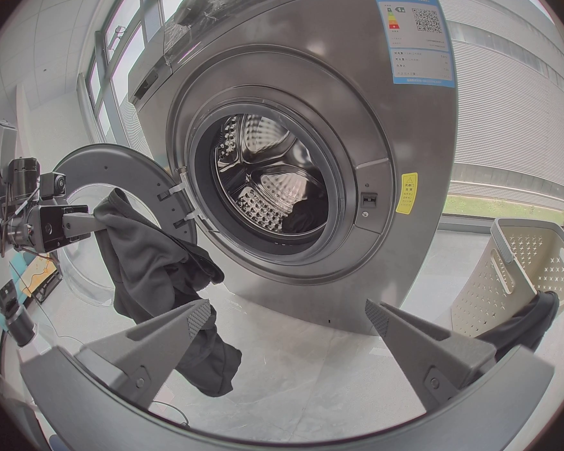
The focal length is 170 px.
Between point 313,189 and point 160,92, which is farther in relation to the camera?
point 313,189

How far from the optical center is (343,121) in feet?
0.526

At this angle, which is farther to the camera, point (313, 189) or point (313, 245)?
point (313, 189)

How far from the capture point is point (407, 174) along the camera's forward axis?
0.156 meters

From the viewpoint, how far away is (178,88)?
0.665ft

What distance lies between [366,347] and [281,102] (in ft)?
2.050

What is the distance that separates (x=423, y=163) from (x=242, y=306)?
69.4 centimetres

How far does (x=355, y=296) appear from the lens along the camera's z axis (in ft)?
1.065

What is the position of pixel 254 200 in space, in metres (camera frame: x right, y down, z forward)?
(-0.107, -0.097, 0.631)

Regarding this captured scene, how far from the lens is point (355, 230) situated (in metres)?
0.238

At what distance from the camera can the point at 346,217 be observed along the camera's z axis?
0.764ft

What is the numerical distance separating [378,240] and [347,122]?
168mm

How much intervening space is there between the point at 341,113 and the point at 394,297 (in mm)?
333

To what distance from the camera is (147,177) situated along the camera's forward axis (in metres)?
0.292

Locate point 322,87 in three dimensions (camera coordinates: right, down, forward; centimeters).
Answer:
(4.4, -14.8, 14.4)

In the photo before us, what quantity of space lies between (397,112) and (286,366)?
0.622 metres

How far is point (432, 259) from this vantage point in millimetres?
575

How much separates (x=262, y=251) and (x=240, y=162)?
39.1 cm

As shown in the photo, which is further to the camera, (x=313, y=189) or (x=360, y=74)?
(x=313, y=189)

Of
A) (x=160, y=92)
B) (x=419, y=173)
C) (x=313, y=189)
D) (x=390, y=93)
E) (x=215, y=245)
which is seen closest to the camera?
(x=390, y=93)

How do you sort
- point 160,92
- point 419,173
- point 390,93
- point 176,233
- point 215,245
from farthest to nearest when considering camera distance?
1. point 215,245
2. point 176,233
3. point 160,92
4. point 419,173
5. point 390,93

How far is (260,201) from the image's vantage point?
637 mm

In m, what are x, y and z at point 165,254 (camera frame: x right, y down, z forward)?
(-0.136, 0.035, 0.172)
